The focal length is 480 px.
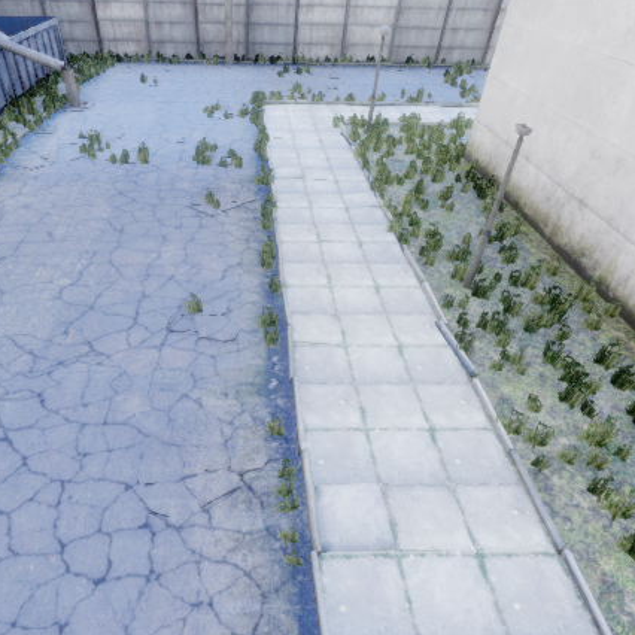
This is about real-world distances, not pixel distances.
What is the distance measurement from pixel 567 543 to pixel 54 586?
631 centimetres

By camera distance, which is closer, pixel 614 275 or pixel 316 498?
pixel 316 498

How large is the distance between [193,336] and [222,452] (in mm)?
2792

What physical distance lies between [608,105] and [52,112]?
1915 cm

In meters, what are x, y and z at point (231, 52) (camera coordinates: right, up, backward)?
(-5.17, 15.23, -28.45)

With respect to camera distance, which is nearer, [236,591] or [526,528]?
[236,591]

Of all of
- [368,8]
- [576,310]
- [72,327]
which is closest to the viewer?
[72,327]

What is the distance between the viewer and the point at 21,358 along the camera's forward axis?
779cm

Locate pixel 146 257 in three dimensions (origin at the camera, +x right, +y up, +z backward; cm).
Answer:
(-404, 139, -1089)

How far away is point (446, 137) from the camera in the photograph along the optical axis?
19836mm

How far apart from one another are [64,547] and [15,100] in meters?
20.6

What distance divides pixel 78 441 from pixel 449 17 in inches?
1279

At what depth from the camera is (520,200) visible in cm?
1441

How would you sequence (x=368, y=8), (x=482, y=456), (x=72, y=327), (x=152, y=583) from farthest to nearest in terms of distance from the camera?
(x=368, y=8) → (x=72, y=327) → (x=482, y=456) → (x=152, y=583)

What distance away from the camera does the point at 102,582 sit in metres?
5.06

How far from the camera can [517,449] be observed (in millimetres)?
7492

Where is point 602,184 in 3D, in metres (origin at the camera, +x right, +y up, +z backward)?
(5.99, 2.79, -11.39)

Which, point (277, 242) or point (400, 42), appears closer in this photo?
point (277, 242)

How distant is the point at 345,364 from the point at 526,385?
3101 millimetres

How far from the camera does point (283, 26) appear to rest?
96.1ft

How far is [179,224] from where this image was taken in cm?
1233

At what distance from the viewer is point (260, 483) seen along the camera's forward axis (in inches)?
252

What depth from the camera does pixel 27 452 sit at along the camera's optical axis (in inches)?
248
